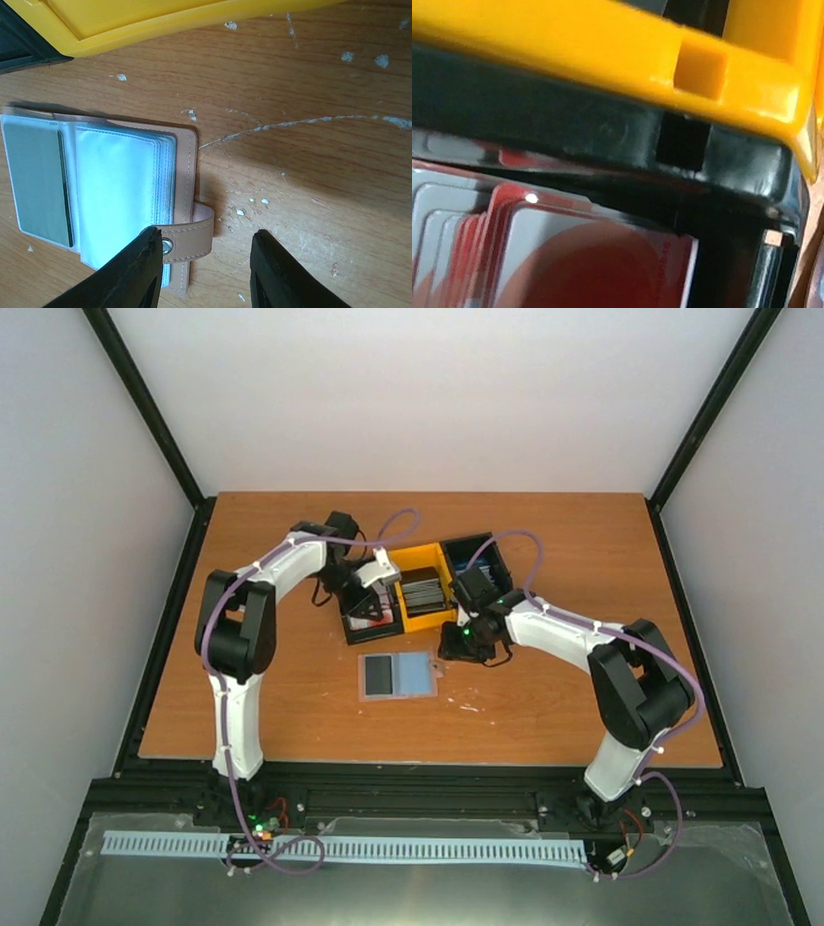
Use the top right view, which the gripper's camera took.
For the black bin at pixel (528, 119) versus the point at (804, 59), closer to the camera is the black bin at pixel (528, 119).
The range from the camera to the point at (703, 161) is 0.06 meters.
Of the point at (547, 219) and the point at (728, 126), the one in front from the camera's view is the point at (728, 126).
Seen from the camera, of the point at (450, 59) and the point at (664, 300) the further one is the point at (664, 300).
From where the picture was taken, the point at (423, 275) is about 0.10 meters away.
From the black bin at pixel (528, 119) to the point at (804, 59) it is 0.07 meters.
